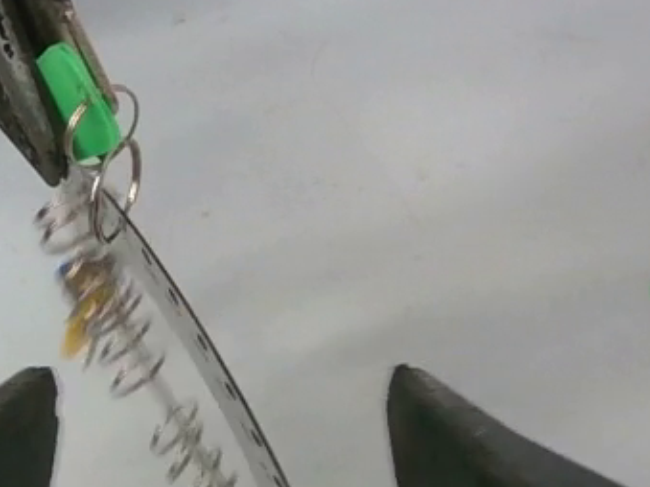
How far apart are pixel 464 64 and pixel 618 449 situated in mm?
277

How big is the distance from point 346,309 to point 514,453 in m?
0.367

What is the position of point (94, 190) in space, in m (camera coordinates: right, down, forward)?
(-0.049, -0.011, 0.171)

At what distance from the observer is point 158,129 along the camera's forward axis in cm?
53.3

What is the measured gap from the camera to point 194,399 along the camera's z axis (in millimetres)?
430

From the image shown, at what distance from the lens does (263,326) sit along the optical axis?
45.8cm

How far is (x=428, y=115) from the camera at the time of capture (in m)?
0.555

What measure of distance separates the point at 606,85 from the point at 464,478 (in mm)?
525

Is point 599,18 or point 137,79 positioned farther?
point 599,18

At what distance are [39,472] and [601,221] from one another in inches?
17.60

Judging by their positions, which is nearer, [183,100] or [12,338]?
[12,338]

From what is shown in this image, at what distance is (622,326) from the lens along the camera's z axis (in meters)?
0.478

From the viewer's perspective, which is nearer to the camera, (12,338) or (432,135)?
(12,338)

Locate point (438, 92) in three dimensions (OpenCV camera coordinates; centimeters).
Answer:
(7.3, -9.9, 56.8)

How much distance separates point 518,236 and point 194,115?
0.713 feet

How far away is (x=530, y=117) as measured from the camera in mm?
561

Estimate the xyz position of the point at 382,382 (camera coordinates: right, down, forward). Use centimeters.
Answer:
(2.9, 7.5, 44.6)

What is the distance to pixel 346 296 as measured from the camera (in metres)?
0.474

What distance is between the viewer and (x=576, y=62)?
59.3 cm

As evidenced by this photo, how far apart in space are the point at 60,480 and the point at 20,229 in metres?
0.161

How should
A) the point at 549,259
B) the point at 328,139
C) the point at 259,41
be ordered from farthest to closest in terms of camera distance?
1. the point at 259,41
2. the point at 328,139
3. the point at 549,259

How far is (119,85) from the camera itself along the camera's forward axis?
21.74 inches

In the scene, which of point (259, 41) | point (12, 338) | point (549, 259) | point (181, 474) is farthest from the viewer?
point (259, 41)
